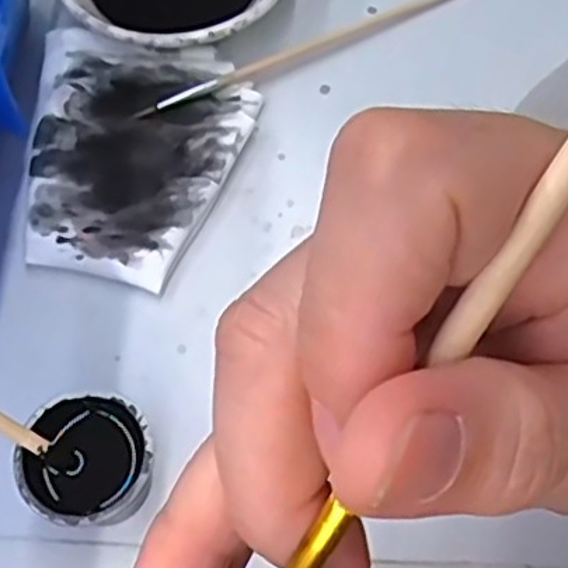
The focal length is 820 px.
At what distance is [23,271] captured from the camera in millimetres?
286

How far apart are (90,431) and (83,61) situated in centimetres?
14.7

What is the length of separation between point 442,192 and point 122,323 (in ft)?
0.67

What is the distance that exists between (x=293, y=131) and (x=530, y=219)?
222 millimetres

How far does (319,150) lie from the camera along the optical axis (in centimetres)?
31.2

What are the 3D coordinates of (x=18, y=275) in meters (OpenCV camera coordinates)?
(-0.093, -0.003, 0.286)

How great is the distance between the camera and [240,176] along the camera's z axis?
1.008 feet

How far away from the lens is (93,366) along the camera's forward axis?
0.28 m

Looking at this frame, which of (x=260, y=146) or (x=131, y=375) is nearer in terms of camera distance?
(x=131, y=375)

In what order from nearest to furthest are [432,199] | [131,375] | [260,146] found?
[432,199]
[131,375]
[260,146]

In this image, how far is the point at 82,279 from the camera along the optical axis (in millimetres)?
284

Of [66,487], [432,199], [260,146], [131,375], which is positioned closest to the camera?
[432,199]

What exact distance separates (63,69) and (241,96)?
6.8 centimetres

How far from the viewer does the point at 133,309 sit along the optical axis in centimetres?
28.3

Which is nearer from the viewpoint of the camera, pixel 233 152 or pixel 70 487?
pixel 70 487

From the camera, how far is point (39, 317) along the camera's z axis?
281 millimetres

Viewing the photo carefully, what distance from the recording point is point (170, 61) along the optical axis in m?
0.31

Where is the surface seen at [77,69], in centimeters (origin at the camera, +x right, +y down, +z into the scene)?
(-7.8, -8.1, 30.8)

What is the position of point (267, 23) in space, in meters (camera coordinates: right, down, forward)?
(-0.007, -0.106, 0.331)

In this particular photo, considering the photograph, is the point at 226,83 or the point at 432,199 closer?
the point at 432,199

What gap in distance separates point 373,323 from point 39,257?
212 mm

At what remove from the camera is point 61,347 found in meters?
0.28

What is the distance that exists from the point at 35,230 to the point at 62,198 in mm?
15
